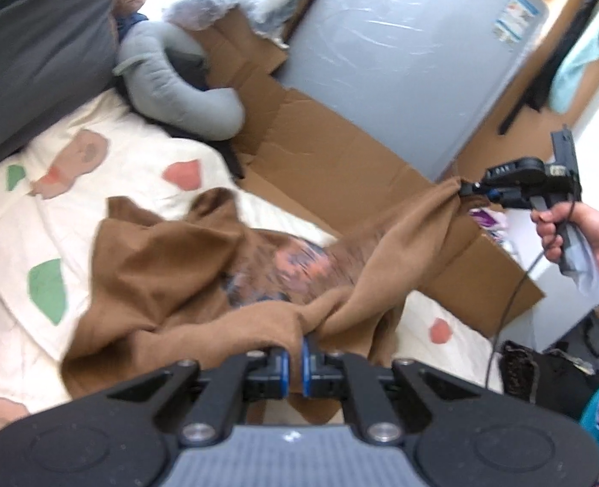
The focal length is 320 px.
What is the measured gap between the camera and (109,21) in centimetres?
35.8

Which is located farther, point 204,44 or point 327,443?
point 204,44

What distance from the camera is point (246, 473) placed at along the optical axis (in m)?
0.045

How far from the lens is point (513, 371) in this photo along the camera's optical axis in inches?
21.42

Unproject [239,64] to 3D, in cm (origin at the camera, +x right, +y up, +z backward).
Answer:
(-12.3, 38.2, -59.4)

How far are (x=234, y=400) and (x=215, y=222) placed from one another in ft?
1.038

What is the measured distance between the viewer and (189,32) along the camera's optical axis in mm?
551

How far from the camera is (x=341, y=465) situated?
0.048 m

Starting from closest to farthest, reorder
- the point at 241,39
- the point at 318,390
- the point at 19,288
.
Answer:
the point at 318,390
the point at 19,288
the point at 241,39

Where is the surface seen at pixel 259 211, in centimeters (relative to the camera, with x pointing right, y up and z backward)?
(-7.1, 5.6, -56.1)

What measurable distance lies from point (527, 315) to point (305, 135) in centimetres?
67.4

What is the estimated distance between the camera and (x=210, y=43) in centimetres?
57.2

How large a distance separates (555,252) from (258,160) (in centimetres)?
59.4

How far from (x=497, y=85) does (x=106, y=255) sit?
795 mm

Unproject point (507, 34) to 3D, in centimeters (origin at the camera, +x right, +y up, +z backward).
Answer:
(46.3, 47.4, -47.9)

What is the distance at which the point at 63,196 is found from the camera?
13.04 inches

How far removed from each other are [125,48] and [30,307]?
0.439 meters

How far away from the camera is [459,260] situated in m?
0.580

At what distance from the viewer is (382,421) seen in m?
0.060

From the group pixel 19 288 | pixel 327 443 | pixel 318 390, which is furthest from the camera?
pixel 19 288

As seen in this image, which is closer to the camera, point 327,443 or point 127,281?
point 327,443

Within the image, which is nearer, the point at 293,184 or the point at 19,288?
the point at 19,288

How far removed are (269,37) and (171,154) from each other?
1.103ft
